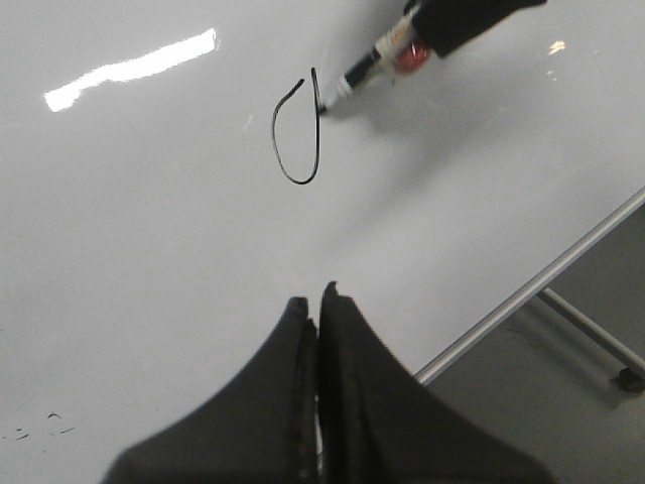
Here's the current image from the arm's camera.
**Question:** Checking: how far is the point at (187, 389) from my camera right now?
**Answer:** about 34.4 cm

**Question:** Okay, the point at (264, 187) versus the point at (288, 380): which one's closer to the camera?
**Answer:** the point at (288, 380)

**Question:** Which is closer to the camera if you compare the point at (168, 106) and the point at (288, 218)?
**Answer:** the point at (168, 106)

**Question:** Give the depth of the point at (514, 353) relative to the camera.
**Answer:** about 126.6 cm

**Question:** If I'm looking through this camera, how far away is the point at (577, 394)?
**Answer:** about 120.7 cm

